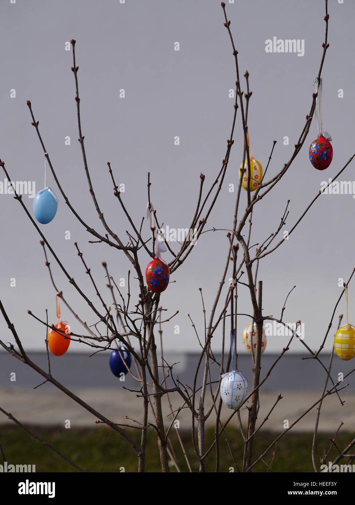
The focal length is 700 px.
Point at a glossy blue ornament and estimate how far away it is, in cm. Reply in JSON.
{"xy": [45, 205], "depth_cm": 123.3}
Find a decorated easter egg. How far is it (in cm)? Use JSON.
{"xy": [233, 388], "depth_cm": 103.2}
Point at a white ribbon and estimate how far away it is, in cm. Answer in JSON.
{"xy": [319, 109], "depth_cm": 113.5}
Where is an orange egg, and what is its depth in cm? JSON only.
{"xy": [59, 339], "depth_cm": 135.2}
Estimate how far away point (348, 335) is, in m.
1.202
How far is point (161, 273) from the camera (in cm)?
96.6
